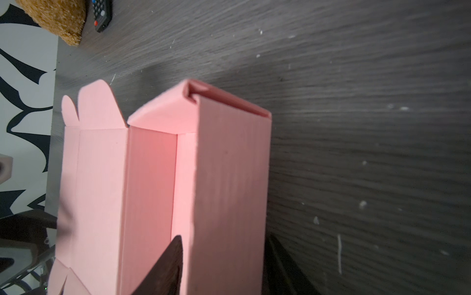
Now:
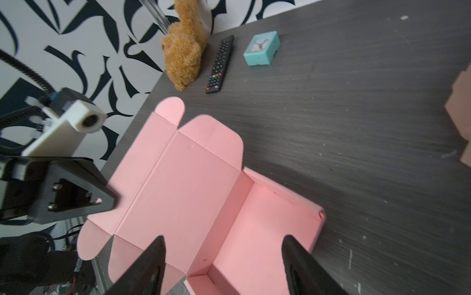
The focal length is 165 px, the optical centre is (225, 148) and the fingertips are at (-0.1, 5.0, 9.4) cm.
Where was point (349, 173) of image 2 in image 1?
[315, 71]
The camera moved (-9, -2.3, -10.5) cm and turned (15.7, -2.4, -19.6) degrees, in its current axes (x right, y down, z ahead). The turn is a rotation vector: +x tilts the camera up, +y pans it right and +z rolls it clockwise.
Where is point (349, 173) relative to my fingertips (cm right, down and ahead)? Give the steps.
Match in image 1: (315, 71)
Lens distortion: small, but non-square pixels can throw off triangulation
Depth by eye: about 19.7 cm
Right of the camera: about 14.9 cm
Down from the camera: about 2.7 cm
From the fingertips = (right, down, depth) - fingertips = (14.9, 2.7, 19.7) - (-0.1, 5.0, 9.4) = (15.0, -2.3, 10.3) cm
Between the fingers? no
